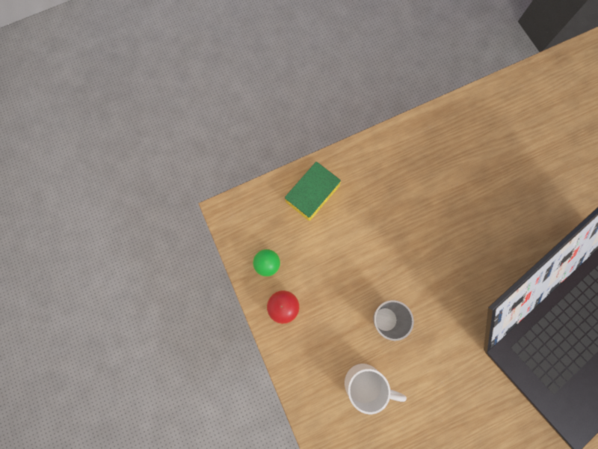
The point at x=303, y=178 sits 81cm from the camera.
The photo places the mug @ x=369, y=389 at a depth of 74cm.
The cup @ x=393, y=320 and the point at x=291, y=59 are 125cm apart.
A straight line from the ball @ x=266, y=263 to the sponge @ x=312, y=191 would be 18cm long.
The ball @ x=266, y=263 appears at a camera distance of 75cm.
